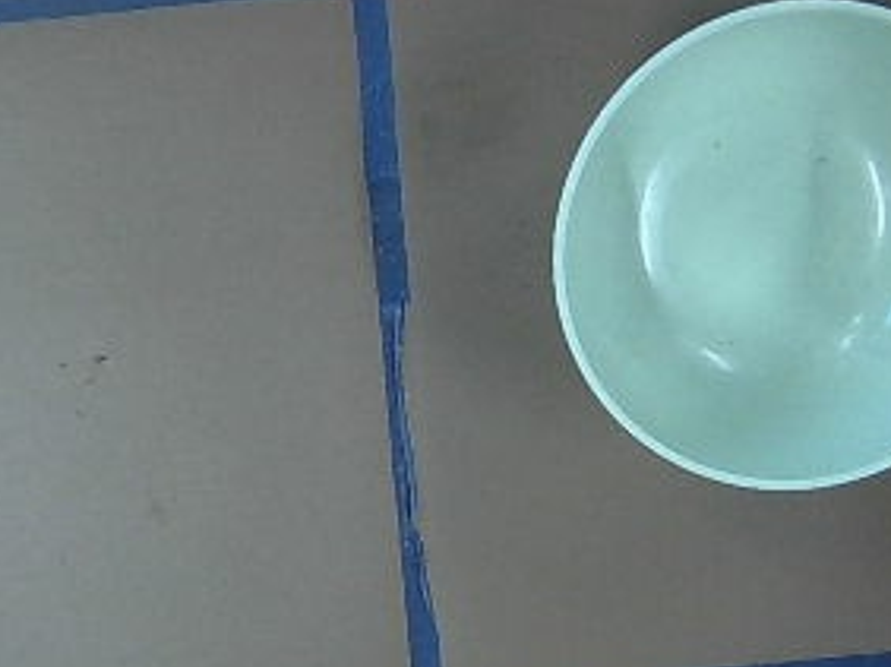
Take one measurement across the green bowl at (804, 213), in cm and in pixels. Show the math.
Physical size ≈ 13.6 cm
Edges: (800, 1), (800, 488)
Size in pixels = 488 - 1 = 487 px
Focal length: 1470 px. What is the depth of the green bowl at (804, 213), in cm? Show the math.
Distance = focal length * physical size / size in pixels = 1470 * 13.6 / 487 = 41.1 cm
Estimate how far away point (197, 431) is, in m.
0.469
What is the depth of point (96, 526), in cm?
47.5
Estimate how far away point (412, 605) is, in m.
0.483
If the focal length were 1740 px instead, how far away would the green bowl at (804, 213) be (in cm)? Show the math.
Distance = focal length * physical size / size in pixels = 1740 * 13.6 / 487 = 48.6 cm
